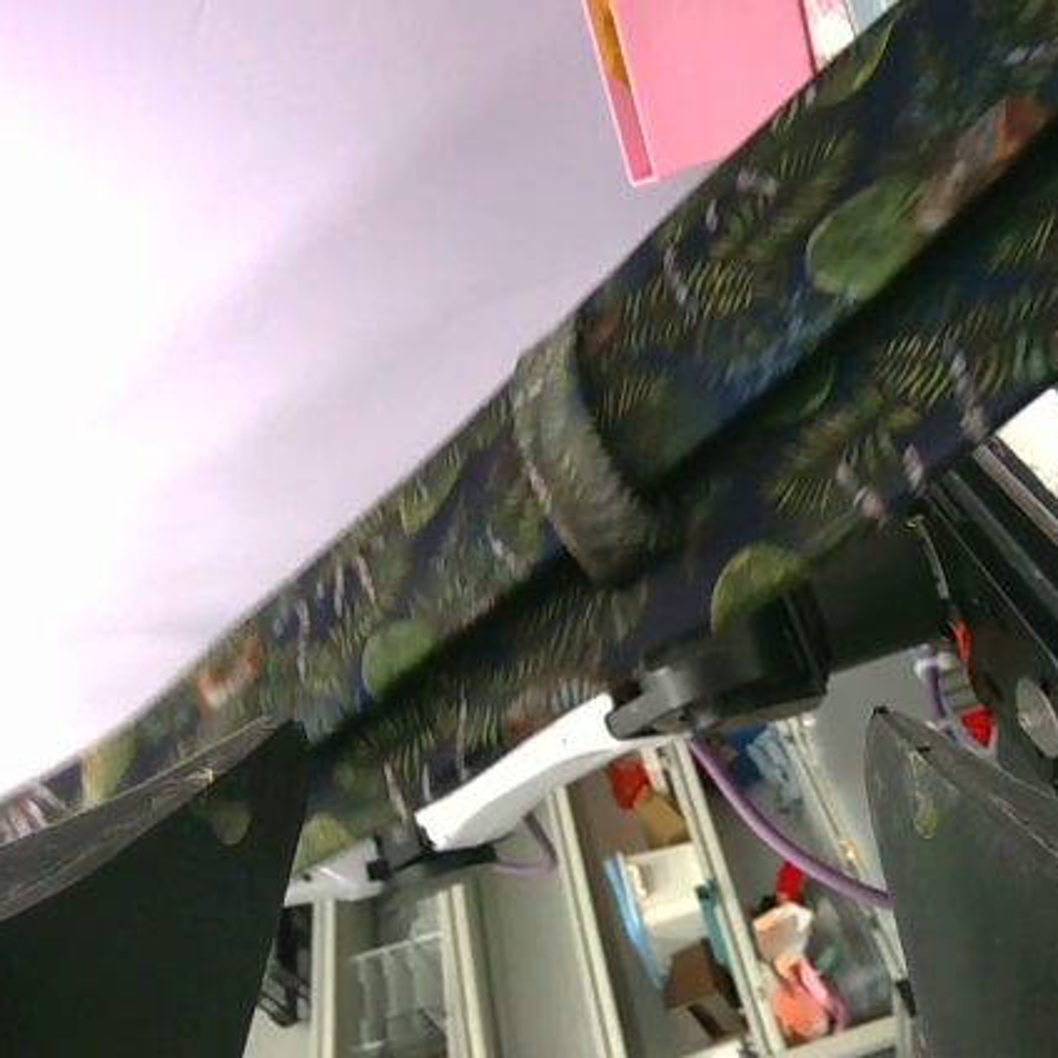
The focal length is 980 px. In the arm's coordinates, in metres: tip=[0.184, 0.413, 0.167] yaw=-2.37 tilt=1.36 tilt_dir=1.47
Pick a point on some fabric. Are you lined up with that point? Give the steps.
Fabric: at (1006, 175)
Spot straight below the gripper: right of the image
Error right in the image ~ -0.049 m
Error up in the image ~ 0.047 m
Image right, in the arm's axes = (cos(yaw), sin(yaw)) = (cos(-2.37), sin(-2.37)) = (-0.717, -0.697)
Image up, in the arm's axes = (-sin(yaw), cos(yaw)) = (0.697, -0.717)
Move = error right * image right + error up * image up = -0.049 * (-0.717, -0.697) + 0.047 * (0.697, -0.717) = (0.068, 0.000) m
Goal = tip + move = (0.184, 0.413) + (0.068, 0.000) = (0.252, 0.413) m
Length of the move = sqrt(0.068**2 + 0.000**2) = 0.068 m
Lined up (within 0.02 m)? 0.068 >= 0.02, so no
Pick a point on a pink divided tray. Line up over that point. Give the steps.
Pink divided tray: at (712, 63)
Spot straight below the gripper: right of the image
Error right in the image ~ -0.215 m
Error up in the image ~ -0.222 m
Image right, in the arm's axes = (cos(yaw), sin(yaw)) = (cos(-2.37), sin(-2.37)) = (-0.717, -0.697)
Image up, in the arm's axes = (-sin(yaw), cos(yaw)) = (0.697, -0.717)
Move = error right * image right + error up * image up = -0.215 * (-0.717, -0.697) + (-0.222) * (0.697, -0.717) = (-0.001, 0.309) m
Goal = tip + move = (0.184, 0.413) + (-0.001, 0.309) = (0.183, 0.722) m
Length of the move = sqrt((-0.001)**2 + 0.309**2) = 0.309 m
Already lined up (within 0.02 m)? 0.309 >= 0.02, so no
